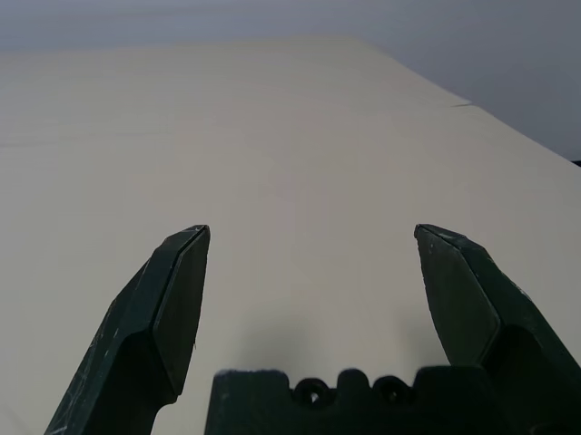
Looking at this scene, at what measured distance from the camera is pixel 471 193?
28.0cm

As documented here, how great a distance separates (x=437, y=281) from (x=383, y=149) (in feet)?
0.869

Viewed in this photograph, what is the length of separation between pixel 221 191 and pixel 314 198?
7.6 cm

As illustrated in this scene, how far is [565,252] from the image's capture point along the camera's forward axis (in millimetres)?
221

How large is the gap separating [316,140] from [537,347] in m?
0.320

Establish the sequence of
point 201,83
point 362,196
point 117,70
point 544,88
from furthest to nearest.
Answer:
point 544,88
point 117,70
point 201,83
point 362,196

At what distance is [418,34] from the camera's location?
2.382ft

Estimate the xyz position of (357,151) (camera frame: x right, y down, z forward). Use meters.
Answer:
(0.070, -0.063, 0.347)

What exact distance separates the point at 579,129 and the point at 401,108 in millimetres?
752

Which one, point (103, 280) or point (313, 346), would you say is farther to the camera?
point (103, 280)

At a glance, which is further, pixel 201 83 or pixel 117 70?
pixel 117 70

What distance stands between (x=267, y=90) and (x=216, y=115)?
0.110 meters

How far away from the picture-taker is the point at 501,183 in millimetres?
291

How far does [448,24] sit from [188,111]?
1.920 ft

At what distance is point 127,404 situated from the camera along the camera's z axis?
0.071 meters

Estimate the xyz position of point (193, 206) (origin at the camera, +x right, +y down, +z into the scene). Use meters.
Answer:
(-0.069, -0.008, 0.275)

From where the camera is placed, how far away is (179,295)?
0.090 meters

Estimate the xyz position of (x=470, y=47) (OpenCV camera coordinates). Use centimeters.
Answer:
(39.4, -36.0, 75.0)

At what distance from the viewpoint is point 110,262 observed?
224mm

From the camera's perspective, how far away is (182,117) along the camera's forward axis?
43.8cm

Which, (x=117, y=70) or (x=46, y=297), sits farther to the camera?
(x=117, y=70)

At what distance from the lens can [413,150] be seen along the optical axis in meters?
0.346

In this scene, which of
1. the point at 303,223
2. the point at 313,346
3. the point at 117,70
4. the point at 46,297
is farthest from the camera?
the point at 117,70
